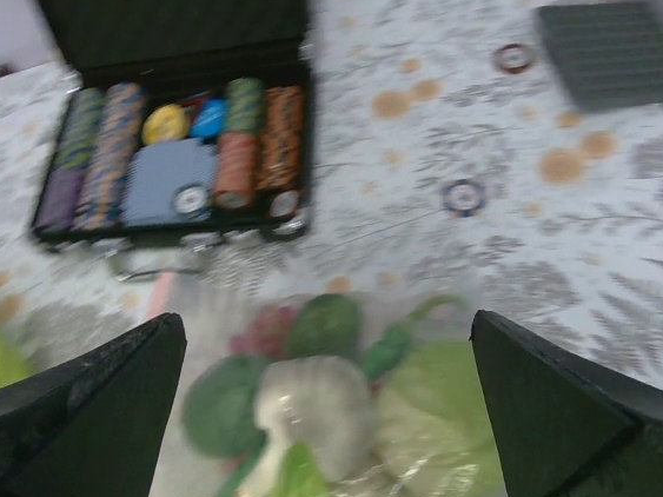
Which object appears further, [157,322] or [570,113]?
[570,113]

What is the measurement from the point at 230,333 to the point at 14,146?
39.9cm

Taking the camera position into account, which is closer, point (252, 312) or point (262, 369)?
point (262, 369)

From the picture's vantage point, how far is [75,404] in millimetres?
88

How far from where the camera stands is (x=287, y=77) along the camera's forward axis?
53.9 centimetres

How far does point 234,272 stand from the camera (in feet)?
1.618

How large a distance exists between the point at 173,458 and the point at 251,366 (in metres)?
0.153

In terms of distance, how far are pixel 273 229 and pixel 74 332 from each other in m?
0.229

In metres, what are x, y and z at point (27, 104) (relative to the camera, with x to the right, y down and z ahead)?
(-0.394, -0.187, 0.658)

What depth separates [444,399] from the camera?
285 millimetres

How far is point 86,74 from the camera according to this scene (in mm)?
594

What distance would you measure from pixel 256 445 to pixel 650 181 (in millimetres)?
400

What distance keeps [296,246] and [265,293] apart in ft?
0.178

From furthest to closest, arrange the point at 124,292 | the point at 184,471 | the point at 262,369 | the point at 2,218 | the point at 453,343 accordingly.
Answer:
the point at 2,218 → the point at 124,292 → the point at 184,471 → the point at 262,369 → the point at 453,343

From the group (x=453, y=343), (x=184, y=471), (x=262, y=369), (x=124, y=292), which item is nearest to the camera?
(x=453, y=343)

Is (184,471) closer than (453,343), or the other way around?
(453,343)

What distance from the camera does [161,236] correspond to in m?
0.489

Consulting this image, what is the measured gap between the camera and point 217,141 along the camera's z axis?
0.554 m

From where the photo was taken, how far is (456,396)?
28.5cm

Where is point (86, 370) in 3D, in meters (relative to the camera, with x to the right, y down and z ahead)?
(-0.048, 0.024, 0.099)

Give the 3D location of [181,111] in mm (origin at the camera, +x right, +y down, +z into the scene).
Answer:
(-164, -151, 562)

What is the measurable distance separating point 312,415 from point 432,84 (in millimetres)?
384

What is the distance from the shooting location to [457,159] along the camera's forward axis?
498 millimetres
